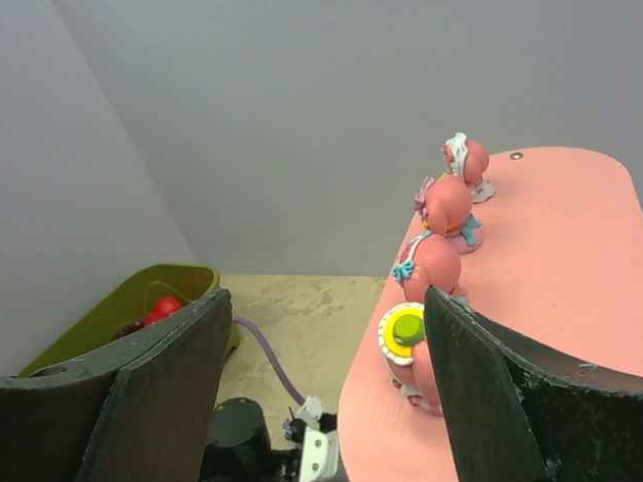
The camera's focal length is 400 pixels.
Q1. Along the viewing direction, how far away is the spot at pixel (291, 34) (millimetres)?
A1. 671 mm

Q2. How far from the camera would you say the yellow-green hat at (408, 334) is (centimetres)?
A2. 19.0 cm

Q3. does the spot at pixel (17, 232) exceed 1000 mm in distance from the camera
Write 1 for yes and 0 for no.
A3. 0

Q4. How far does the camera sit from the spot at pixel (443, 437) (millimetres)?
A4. 203 mm

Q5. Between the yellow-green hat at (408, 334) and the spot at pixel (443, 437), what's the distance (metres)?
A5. 0.062 m

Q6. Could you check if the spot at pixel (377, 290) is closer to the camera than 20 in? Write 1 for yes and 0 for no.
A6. 0

